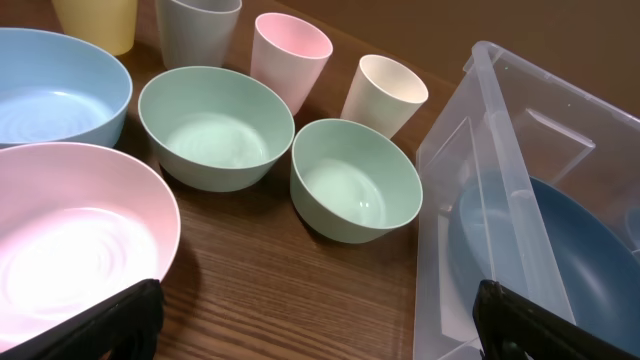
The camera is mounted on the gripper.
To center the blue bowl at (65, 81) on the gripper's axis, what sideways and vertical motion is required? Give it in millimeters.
Go 214mm to the left and 29mm up.
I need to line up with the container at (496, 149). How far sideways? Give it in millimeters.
Maybe 108mm to the right.
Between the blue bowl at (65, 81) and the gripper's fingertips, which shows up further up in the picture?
In the picture, the blue bowl at (65, 81) appears further up.
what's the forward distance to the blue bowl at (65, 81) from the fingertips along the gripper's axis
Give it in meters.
0.206m from the fingertips.
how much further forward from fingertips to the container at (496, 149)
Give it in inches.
The container at (496, 149) is 4.6in ahead.
